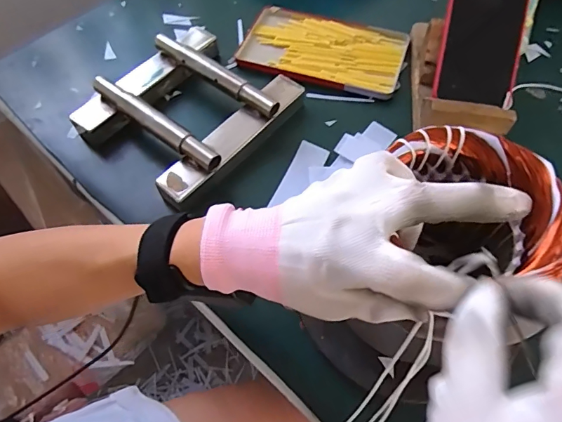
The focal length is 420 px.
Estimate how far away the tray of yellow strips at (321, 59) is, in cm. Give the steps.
Edge pixels: (247, 32), (401, 69)
Real span ≈ 20.2 cm
Span in pixels = √((401 - 247)² + (69 - 32)²) = 158 px
Distance = focal length × real span / span in pixels = 420 × 20.2 / 158 = 53.7 cm
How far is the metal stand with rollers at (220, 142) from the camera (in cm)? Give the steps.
Edge pixels: (163, 200), (294, 81)
Real span ≈ 19.5 cm
Span in pixels = √((294 - 163)² + (200 - 81)²) = 177 px
Distance = focal length × real span / span in pixels = 420 × 19.5 / 177 = 46.3 cm
